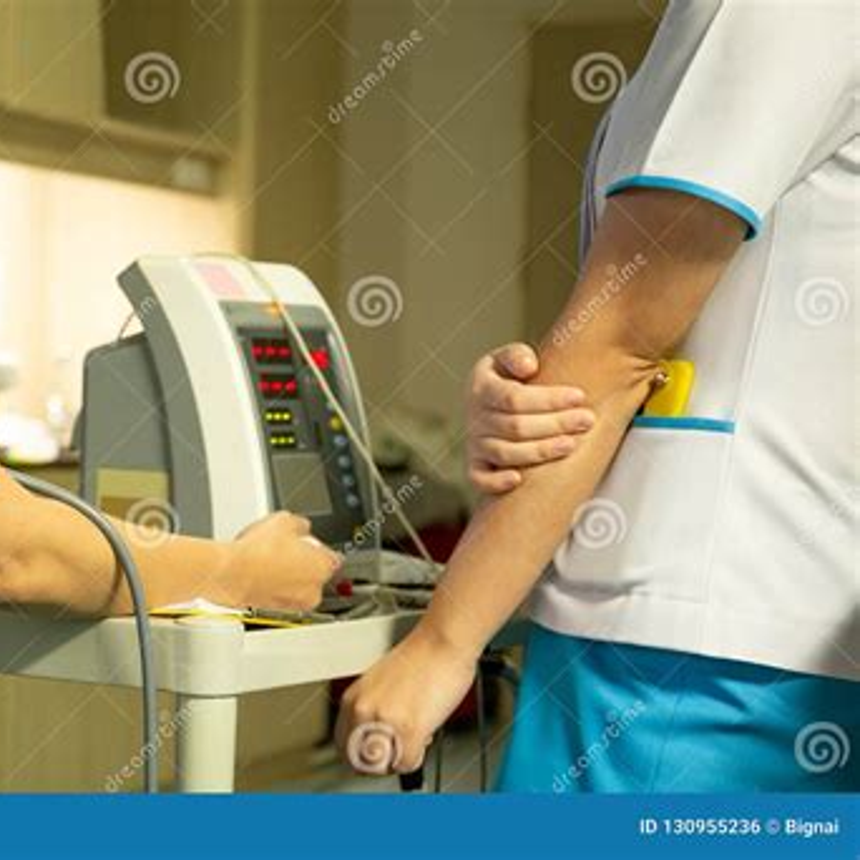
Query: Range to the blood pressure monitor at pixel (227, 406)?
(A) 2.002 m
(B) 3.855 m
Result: A
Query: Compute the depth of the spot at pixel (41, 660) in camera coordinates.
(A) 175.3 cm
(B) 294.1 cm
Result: A
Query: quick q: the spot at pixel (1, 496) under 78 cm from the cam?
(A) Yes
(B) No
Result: B
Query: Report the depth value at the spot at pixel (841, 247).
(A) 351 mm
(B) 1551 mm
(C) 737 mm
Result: B
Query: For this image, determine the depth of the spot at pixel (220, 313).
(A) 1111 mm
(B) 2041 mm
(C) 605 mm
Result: B
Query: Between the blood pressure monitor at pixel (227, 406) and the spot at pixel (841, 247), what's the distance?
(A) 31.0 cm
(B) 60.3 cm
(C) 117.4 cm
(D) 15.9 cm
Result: B
